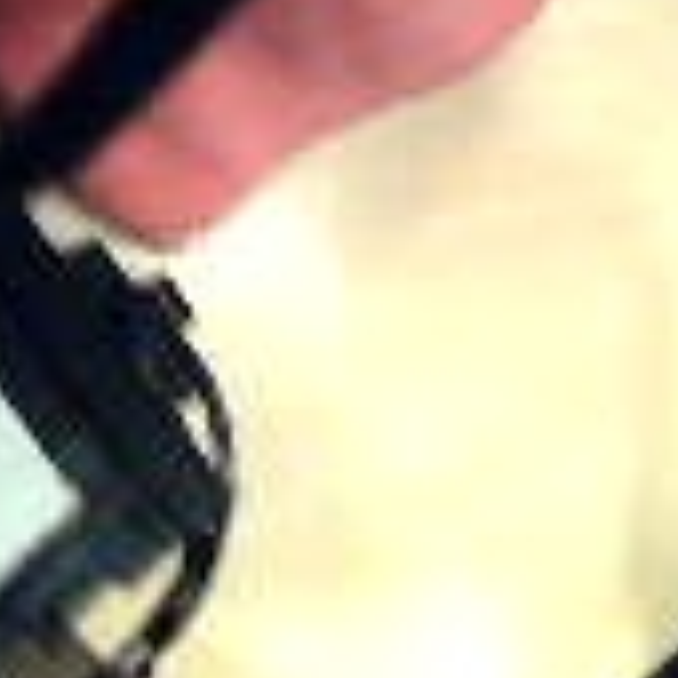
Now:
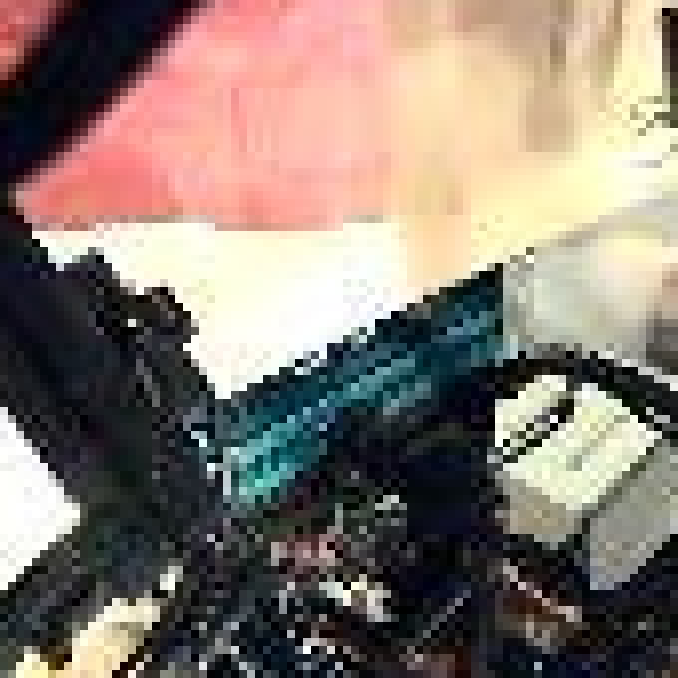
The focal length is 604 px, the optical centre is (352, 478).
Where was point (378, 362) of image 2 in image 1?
hidden
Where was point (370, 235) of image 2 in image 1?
[594, 623]
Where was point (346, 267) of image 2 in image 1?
out of view
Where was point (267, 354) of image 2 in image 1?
out of view
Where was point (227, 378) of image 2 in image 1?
out of view
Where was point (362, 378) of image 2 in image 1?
out of view
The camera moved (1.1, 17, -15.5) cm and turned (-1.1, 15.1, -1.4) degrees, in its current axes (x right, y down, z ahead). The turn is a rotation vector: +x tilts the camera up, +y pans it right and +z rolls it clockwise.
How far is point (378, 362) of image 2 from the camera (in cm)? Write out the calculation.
Same point in image 1: hidden, so can't triangulate
Depth by eye ≈ 42.9 cm
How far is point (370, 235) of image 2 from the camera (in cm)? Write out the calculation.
Same point in image 1: (594, 623)
Lens distortion: too large to triangulate
Depth by eye ≈ 31.7 cm
